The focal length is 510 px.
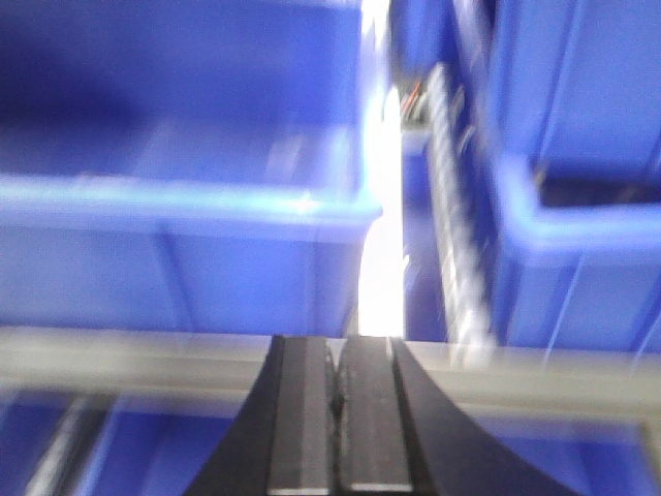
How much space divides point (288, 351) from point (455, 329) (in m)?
0.382

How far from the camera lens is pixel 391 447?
0.082 metres

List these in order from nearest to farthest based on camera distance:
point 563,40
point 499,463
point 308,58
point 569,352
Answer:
point 499,463
point 563,40
point 569,352
point 308,58

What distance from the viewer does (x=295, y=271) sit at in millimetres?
356

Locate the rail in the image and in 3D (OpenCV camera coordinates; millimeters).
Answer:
(124,363), at (-178, 114, 443)

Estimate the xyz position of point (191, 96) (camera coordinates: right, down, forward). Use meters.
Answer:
(-0.167, -0.162, 0.615)

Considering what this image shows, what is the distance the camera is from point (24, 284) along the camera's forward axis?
385 mm

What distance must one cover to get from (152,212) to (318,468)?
27.3 cm

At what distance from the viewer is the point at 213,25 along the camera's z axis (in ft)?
1.883

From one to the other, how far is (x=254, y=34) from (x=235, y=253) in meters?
0.338

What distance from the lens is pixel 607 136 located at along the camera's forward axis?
334mm

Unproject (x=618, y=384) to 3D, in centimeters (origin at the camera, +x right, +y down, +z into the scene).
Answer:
(21.7, 11.7, 39.0)

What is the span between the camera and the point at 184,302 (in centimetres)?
39.0

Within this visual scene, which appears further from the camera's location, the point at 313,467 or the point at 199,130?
the point at 199,130

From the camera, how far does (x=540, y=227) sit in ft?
1.059

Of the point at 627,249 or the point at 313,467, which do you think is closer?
the point at 313,467

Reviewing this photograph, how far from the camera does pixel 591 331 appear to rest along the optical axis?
0.378m

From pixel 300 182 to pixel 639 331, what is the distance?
37.0 cm
